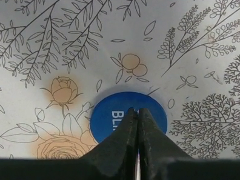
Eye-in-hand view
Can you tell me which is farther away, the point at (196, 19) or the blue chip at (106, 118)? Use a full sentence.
Seen from the camera, of the point at (196, 19) and the blue chip at (106, 118) the further one is the blue chip at (106, 118).
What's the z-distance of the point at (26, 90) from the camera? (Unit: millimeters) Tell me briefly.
The point at (26, 90) is at a depth of 159 millimeters.
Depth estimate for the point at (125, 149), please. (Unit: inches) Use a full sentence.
Looking through the camera, the point at (125, 149) is about 3.4 inches away.
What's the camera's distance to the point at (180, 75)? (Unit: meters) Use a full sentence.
The camera is separated from the point at (180, 75) by 0.148 meters.
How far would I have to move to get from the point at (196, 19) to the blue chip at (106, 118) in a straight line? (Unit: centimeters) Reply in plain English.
Straight-line distance, the point at (196, 19) to the blue chip at (106, 118): 7.9 centimeters.
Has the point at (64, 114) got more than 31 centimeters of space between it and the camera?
no
